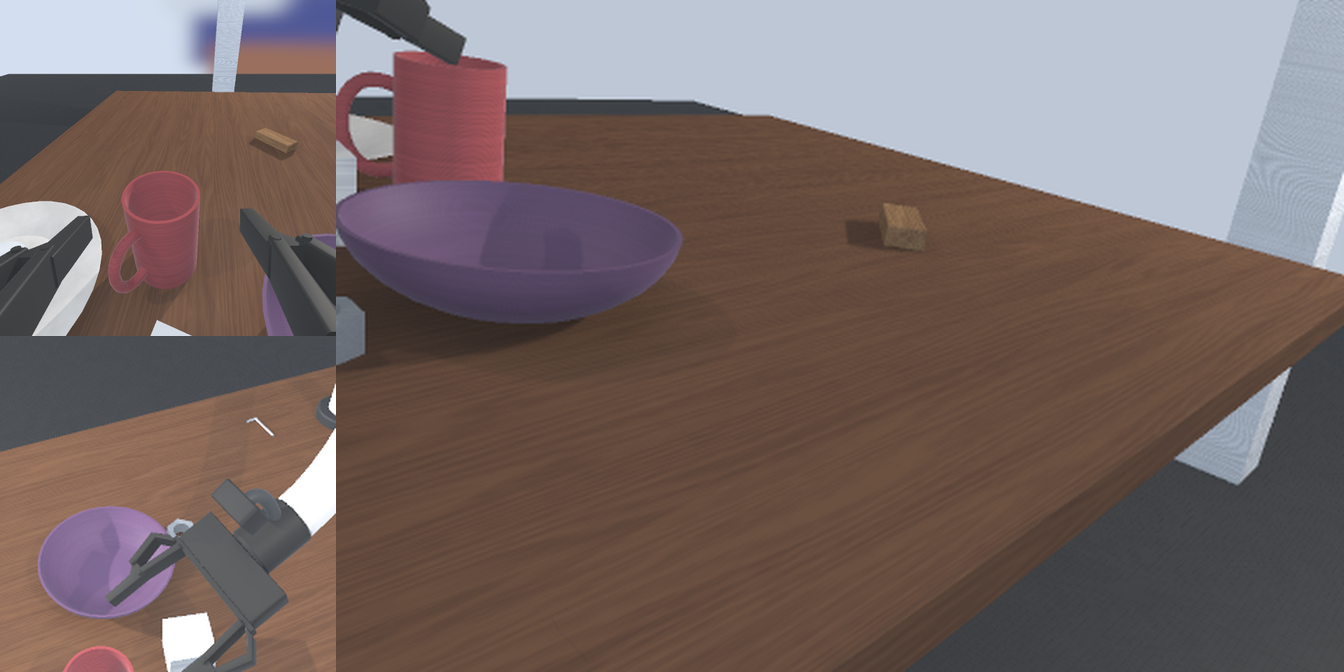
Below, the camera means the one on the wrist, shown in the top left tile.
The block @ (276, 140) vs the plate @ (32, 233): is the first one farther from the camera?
Yes.

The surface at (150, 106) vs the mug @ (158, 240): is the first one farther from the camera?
Yes.

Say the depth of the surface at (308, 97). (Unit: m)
0.724 meters.

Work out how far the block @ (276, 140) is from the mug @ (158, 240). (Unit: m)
0.376 meters.

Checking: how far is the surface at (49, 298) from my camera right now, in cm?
10.6 centimeters.

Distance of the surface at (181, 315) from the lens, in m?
0.214 meters.

